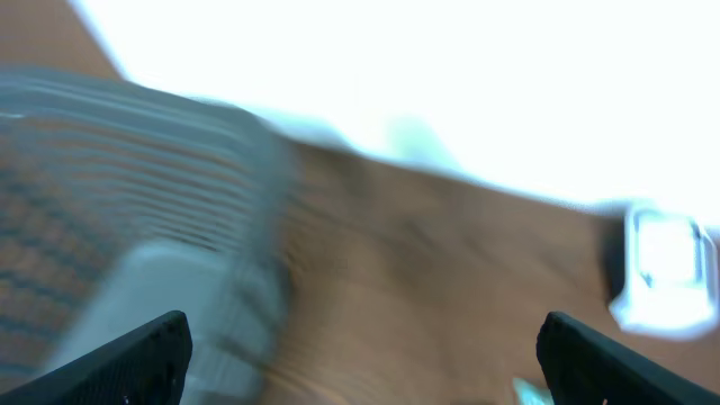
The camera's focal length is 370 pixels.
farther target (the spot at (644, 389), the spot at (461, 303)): The spot at (461, 303)
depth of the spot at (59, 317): 40.3 cm
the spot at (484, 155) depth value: 51.3 cm
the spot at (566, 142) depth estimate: 45.3 cm
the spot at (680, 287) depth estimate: 41.3 cm
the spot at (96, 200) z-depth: 40.3 cm
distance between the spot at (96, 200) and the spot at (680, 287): 66.6 cm
